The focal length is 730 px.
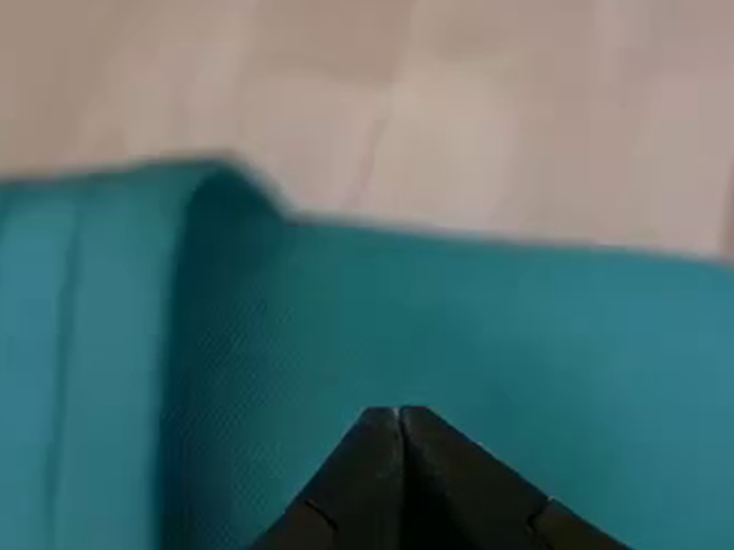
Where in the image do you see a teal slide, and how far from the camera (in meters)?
(326,398), 0.170 meters

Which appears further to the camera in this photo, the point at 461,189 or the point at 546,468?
the point at 461,189

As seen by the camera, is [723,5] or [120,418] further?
[723,5]

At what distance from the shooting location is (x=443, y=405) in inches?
6.61

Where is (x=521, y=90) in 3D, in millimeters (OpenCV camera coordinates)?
(44, -52, 215)

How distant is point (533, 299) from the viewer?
0.17 m

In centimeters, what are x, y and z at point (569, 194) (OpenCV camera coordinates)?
(5.5, -2.2, 20.7)

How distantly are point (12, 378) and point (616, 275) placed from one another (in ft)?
0.44

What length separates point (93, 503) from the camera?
137mm

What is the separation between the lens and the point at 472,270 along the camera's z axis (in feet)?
0.57

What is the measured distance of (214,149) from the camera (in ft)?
0.72

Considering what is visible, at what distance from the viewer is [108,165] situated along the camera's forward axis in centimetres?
22.1

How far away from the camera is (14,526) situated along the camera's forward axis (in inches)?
5.68

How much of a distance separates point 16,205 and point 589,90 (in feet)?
0.51

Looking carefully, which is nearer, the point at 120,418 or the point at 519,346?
the point at 120,418

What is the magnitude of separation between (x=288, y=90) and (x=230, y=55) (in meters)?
0.02

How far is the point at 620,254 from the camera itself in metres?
0.17

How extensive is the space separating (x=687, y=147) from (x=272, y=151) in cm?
11.6
